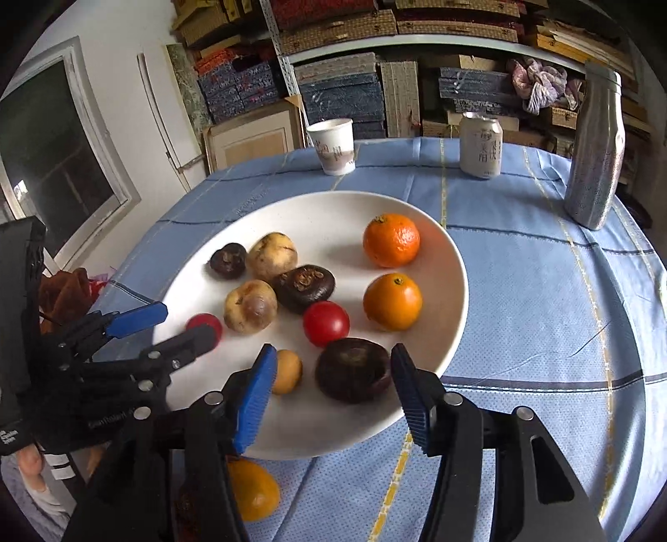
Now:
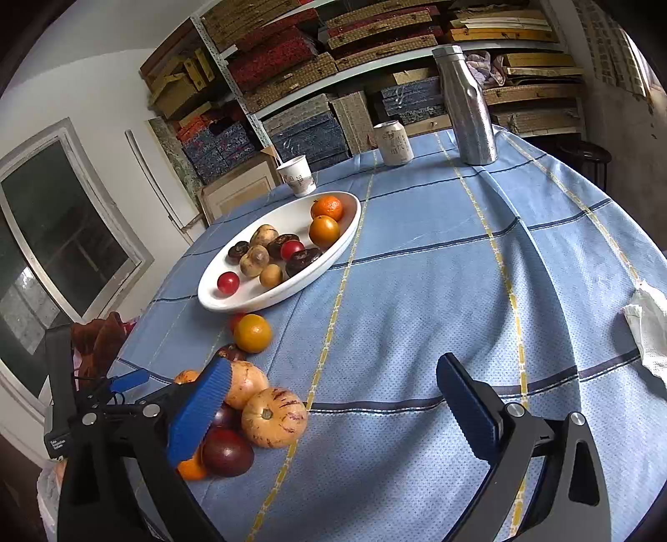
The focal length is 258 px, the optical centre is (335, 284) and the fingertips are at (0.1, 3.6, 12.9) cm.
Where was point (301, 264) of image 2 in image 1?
[349, 381]
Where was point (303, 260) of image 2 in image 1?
[355, 372]
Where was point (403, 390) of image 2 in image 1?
out of view
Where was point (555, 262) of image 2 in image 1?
out of view
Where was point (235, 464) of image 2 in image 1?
out of view
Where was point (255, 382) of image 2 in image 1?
out of view
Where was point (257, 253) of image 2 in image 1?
[257, 302]
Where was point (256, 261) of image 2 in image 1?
[254, 319]
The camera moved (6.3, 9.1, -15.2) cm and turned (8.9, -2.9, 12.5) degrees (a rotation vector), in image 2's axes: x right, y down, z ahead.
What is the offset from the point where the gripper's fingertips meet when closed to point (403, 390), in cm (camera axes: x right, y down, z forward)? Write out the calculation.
Same point in image 1: out of view, so can't triangulate
Depth by eye: about 15.7 cm
Right of the camera: about 4.5 cm
Down from the camera: about 7.1 cm
Offset = (right, down, depth) - fingertips = (4.5, 7.1, 15.7) - (0.1, 3.6, 12.9) = (4.4, 3.5, 2.8) cm
Is that point where the fingertips would close? no
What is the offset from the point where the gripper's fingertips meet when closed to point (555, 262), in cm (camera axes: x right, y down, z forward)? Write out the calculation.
Same point in image 1: out of view, so can't triangulate
Depth by eye: about 16.2 cm
Right of the camera: about 19.2 cm
Down from the camera: about -1.9 cm
Offset = (right, down, depth) - fingertips = (19.2, -1.9, 16.2) - (0.1, 3.6, 12.9) = (19.1, -5.5, 3.3) cm
Is that point where the fingertips would close? no
